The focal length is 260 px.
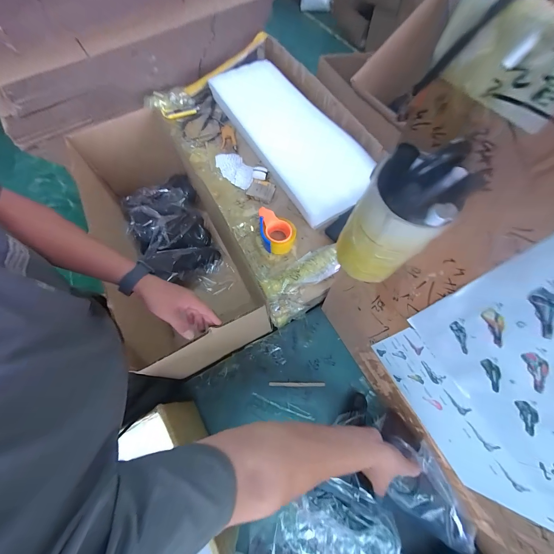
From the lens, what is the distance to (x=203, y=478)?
25.1 centimetres

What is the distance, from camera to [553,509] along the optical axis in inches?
12.16

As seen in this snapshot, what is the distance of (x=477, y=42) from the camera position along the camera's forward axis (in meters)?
0.18

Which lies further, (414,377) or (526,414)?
(414,377)

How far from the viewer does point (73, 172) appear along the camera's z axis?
3.723 ft

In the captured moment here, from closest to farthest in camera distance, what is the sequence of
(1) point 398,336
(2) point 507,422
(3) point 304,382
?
(2) point 507,422
(1) point 398,336
(3) point 304,382

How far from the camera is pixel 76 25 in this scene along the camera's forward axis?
891 mm

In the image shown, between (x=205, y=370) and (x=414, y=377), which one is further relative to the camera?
(x=205, y=370)

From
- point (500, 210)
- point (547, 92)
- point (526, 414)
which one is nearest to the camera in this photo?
point (547, 92)

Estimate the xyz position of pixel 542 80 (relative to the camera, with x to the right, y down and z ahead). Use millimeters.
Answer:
(166, -123, 160)

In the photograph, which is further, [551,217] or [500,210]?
[500,210]

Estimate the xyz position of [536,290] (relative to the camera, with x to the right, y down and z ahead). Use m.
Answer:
(0.220, 0.012, 0.218)

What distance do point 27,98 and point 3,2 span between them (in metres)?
0.25

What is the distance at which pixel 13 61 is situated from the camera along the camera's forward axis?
0.87 meters

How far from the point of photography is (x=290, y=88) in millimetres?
987

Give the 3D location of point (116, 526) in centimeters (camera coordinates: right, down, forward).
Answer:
(-11.1, 17.2, 17.7)

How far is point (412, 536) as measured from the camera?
0.56 meters

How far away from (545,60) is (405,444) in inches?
24.31

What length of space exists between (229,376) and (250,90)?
3.578ft

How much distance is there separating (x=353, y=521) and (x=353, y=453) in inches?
10.10

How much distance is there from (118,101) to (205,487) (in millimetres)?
1341

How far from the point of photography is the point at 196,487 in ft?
0.79

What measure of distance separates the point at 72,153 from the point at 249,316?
113.1 centimetres
